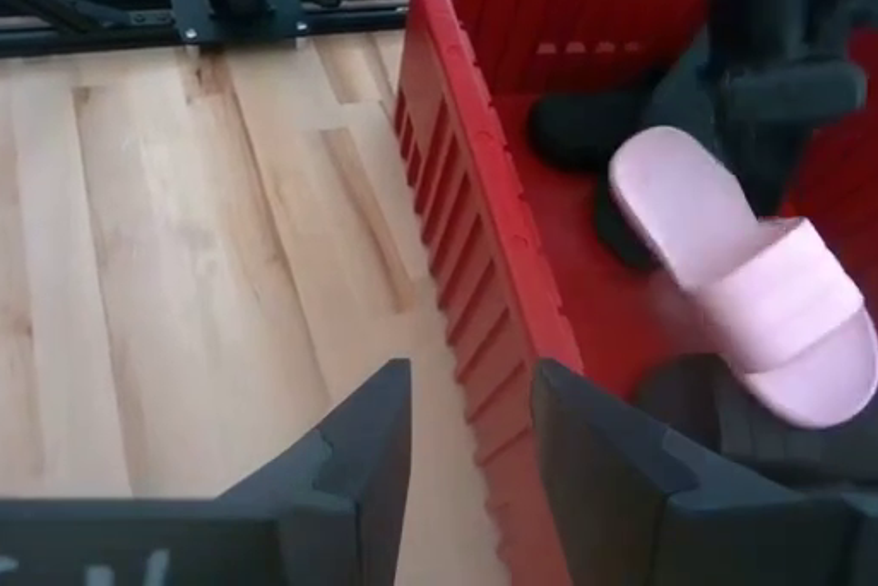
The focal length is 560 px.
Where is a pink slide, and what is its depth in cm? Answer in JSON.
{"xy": [774, 295], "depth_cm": 36.4}
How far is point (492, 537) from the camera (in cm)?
38.8
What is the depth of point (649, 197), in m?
0.401
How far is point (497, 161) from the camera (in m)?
0.277
